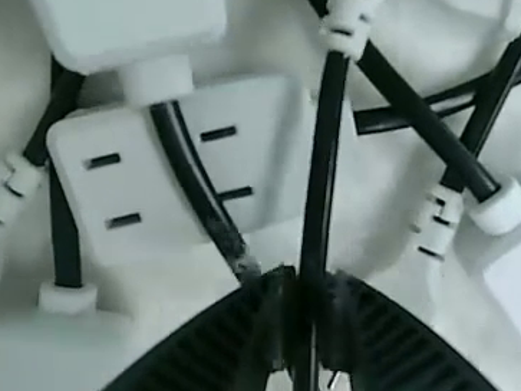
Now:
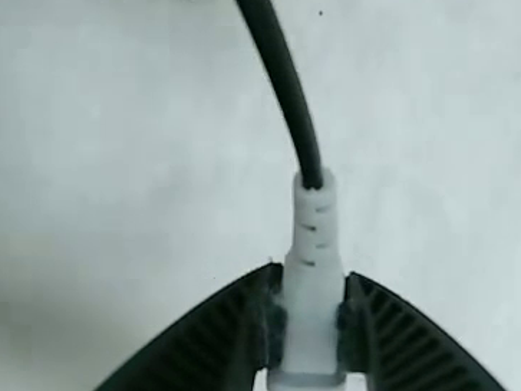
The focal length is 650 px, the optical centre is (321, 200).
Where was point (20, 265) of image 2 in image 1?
out of view
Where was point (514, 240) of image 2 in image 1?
out of view
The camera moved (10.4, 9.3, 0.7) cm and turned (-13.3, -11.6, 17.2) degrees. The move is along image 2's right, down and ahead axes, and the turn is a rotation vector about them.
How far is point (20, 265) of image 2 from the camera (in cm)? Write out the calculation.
In image 1: out of view, so can't triangulate
Estimated depth ≈ 21.8 cm
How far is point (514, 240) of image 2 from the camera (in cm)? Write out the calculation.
In image 1: out of view, so can't triangulate
Estimated depth ≈ 20.5 cm
